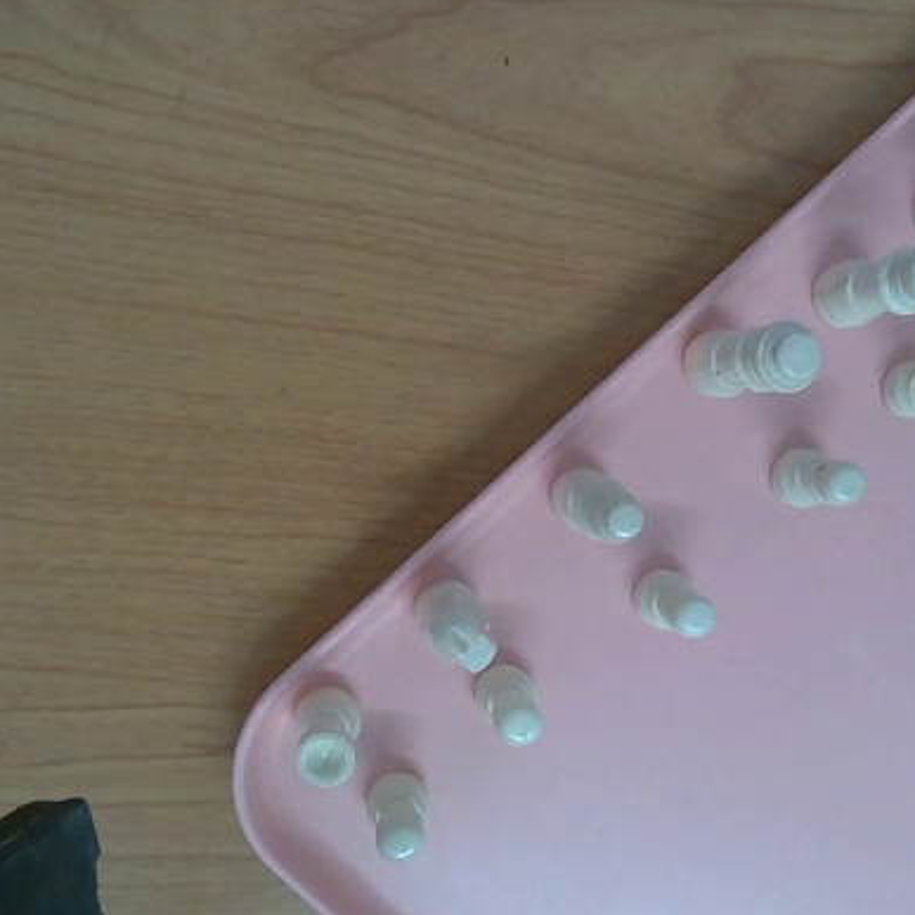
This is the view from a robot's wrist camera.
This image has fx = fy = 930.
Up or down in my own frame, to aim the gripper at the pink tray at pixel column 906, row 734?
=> Down.
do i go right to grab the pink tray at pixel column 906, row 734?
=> Yes.
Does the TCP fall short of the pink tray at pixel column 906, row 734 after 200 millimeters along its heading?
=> No.
